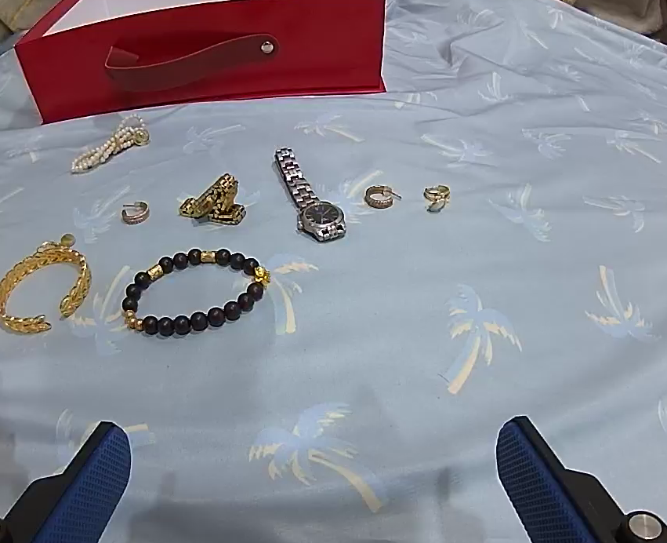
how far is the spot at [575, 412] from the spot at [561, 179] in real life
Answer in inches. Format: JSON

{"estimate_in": 7.5}

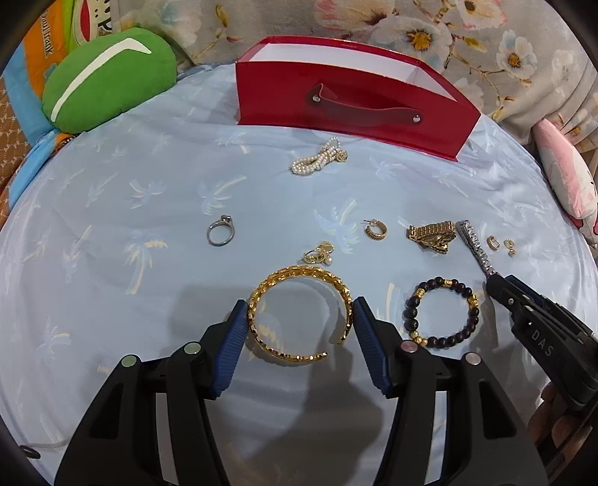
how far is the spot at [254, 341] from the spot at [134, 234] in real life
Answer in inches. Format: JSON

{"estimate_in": 5.1}

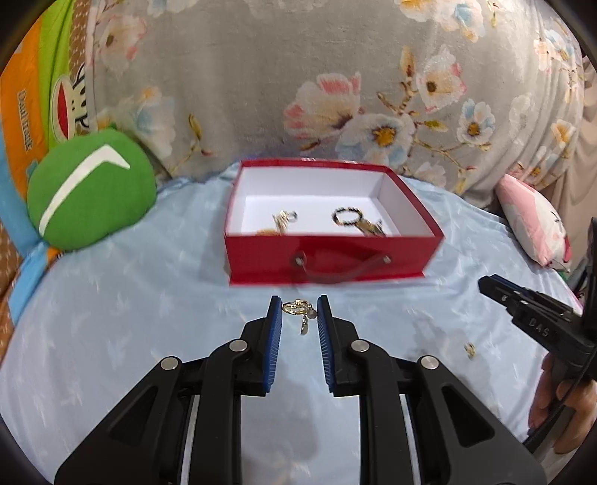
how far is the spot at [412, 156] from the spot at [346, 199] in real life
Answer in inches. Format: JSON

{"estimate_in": 10.7}

